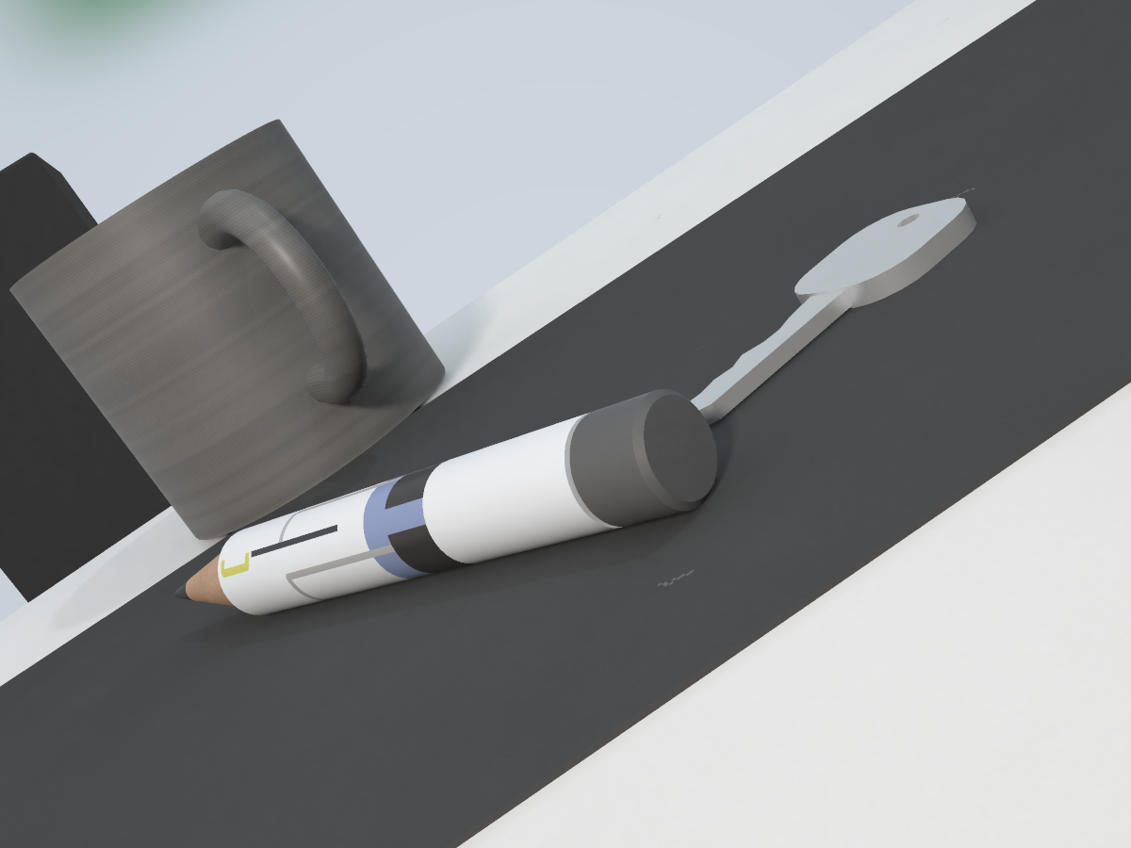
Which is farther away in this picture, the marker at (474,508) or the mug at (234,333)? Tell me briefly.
the mug
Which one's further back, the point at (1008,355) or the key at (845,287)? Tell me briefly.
The key at (845,287), by depth.
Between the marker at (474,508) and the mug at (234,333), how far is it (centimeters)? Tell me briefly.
Close to 14.5 cm.
